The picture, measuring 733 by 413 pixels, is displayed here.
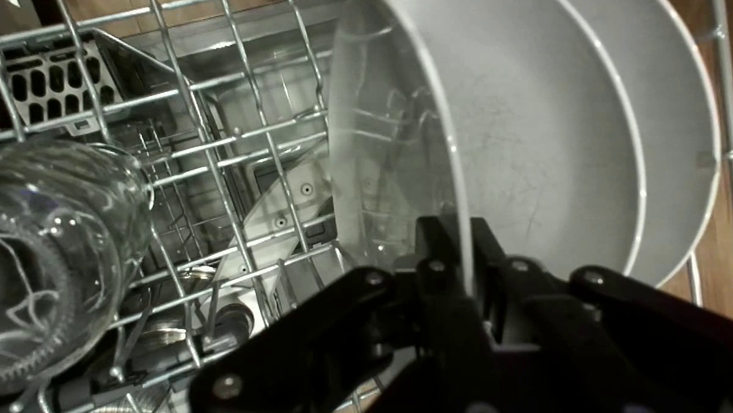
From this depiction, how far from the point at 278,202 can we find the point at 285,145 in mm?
49

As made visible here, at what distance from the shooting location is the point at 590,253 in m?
0.189

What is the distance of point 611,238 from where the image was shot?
0.178 meters

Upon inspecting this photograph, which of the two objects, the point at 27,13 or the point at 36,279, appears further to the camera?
the point at 27,13

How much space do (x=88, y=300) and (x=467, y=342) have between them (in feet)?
0.411

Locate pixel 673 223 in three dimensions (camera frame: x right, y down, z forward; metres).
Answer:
(0.129, 0.007, 0.186)

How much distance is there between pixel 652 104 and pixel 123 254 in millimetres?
217

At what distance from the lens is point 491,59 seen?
19.7cm

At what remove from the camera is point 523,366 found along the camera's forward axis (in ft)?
0.299

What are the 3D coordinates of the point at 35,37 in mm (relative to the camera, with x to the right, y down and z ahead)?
(-194, -100, 267)

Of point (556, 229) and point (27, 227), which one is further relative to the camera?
point (556, 229)

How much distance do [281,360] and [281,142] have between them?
26.0 centimetres

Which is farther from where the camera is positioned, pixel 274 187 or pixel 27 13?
pixel 27 13

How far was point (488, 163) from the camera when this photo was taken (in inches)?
8.58

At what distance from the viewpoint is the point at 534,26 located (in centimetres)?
17.4

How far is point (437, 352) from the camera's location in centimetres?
8.6

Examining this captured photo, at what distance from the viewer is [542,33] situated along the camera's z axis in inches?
6.81
